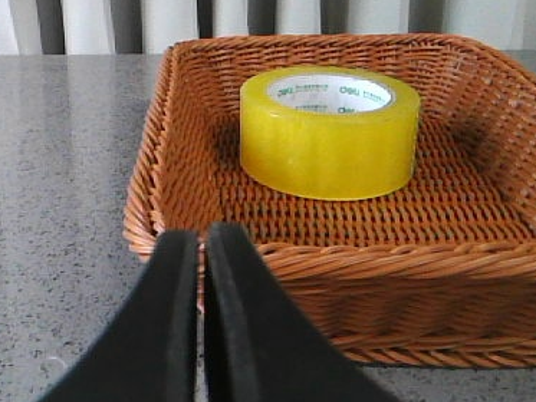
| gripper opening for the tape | 0.106 meters |
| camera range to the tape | 0.397 meters |
